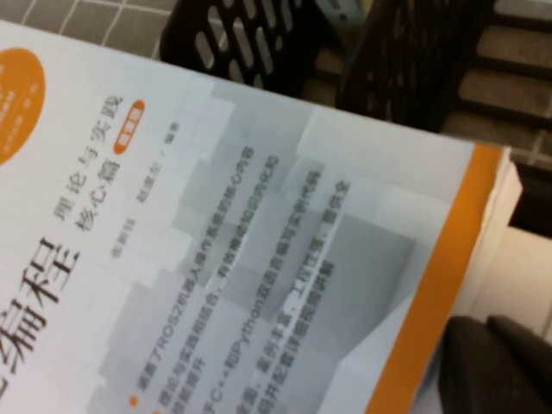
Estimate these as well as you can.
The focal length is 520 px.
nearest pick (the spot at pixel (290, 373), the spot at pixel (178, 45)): The spot at pixel (290, 373).
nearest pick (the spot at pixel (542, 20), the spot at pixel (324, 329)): The spot at pixel (324, 329).
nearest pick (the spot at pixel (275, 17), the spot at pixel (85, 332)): The spot at pixel (85, 332).
